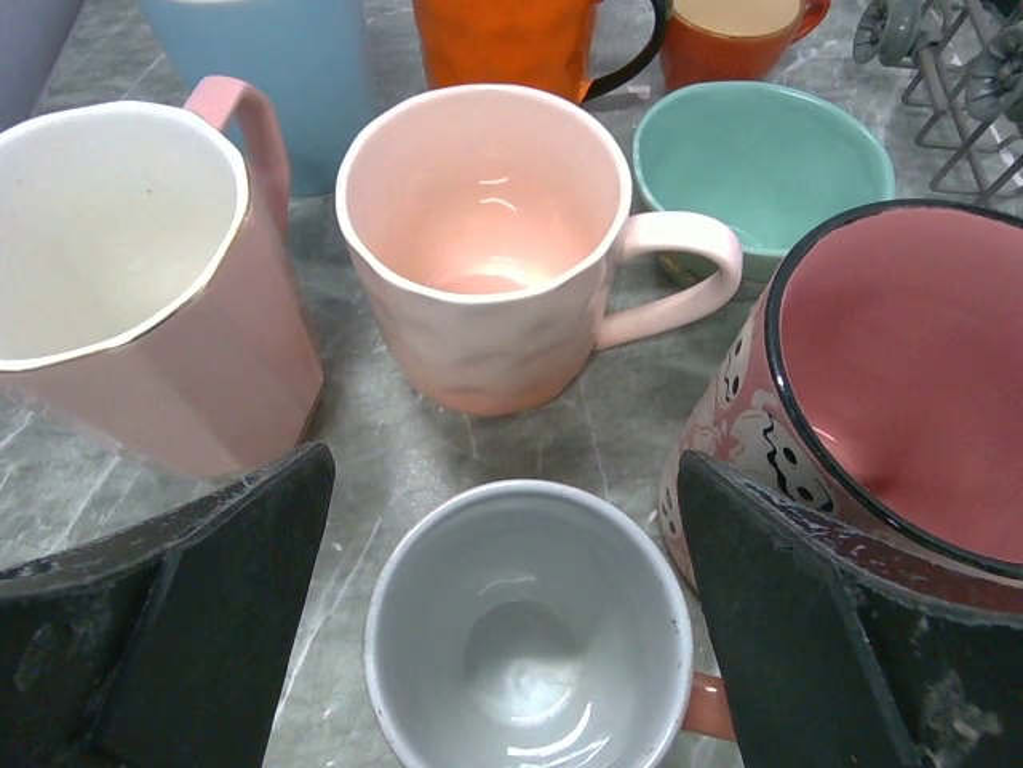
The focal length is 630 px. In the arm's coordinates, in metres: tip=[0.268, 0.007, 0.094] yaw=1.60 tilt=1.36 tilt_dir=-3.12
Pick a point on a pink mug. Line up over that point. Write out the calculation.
Pink mug: pixel (154, 324)
Going straight down, the gripper lands at: (514, 553)
Error right in the picture ≈ -0.079 m
Error up in the picture ≈ 0.022 m
Picture right, in the arm's axes = (cos(yaw), sin(yaw)) = (cos(1.60), sin(1.60)) = (-0.029, 1.000)
Picture up, in the arm's axes = (-sin(yaw), cos(yaw)) = (-1.000, -0.029)
Move = error right × picture right + error up × picture up = -0.079 × (-0.029, 1.000) + 0.022 × (-1.000, -0.029) = (-0.020, -0.080) m
New position = tip + move = (0.268, 0.007) + (-0.020, -0.080) = (0.248, -0.073) m
Length of the move = √((-0.020)² + (-0.080)²) = 0.082 m
Lined up before the move (within 0.02 m)? 0.082 ≥ 0.02, so no
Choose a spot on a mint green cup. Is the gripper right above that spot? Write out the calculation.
Mint green cup: pixel (764, 159)
Going straight down, the gripper lands at: (514, 553)
Error right in the picture ≈ 0.105 m
Error up in the picture ≈ 0.155 m
Picture right, in the arm's axes = (cos(yaw), sin(yaw)) = (cos(1.60), sin(1.60)) = (-0.029, 1.000)
Picture up, in the arm's axes = (-sin(yaw), cos(yaw)) = (-1.000, -0.029)
Move = error right × picture right + error up × picture up = 0.105 × (-0.029, 1.000) + 0.155 × (-1.000, -0.029) = (-0.158, 0.101) m
New position = tip + move = (0.268, 0.007) + (-0.158, 0.101) = (0.110, 0.108) m
Length of the move = √((-0.158)² + 0.101²) = 0.188 m
Lined up (within 0.02 m)? 0.188 ≥ 0.02, so no
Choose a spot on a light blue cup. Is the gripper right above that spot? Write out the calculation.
Light blue cup: pixel (299, 48)
Going straight down, the gripper lands at: (514, 553)
Error right in the picture ≈ -0.080 m
Error up in the picture ≈ 0.162 m
Picture right, in the arm's axes = (cos(yaw), sin(yaw)) = (cos(1.60), sin(1.60)) = (-0.029, 1.000)
Picture up, in the arm's axes = (-sin(yaw), cos(yaw)) = (-1.000, -0.029)
Move = error right × picture right + error up × picture up = -0.080 × (-0.029, 1.000) + 0.162 × (-1.000, -0.029) = (-0.160, -0.085) m
New position = tip + move = (0.268, 0.007) + (-0.160, -0.085) = (0.108, -0.078) m
Length of the move = √((-0.160)² + (-0.085)²) = 0.181 m
Lined up (within 0.02 m)? 0.181 ≥ 0.02, so no
